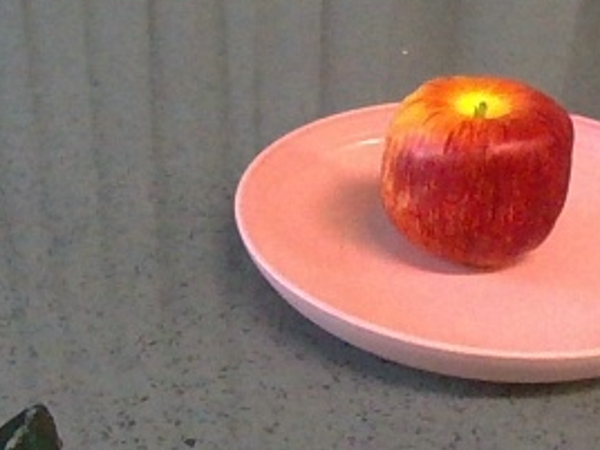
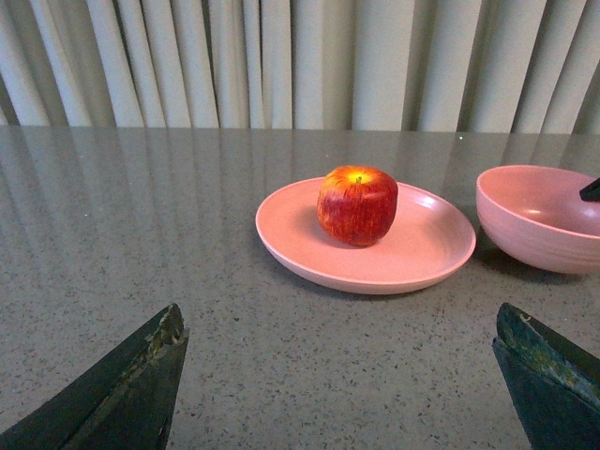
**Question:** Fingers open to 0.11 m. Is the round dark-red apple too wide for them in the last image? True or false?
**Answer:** False.

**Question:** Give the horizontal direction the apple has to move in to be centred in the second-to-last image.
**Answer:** left

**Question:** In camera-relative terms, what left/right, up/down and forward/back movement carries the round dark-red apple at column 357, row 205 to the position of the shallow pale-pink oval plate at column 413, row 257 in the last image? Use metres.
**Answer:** right 0.05, down 0.04 and forward 0.03

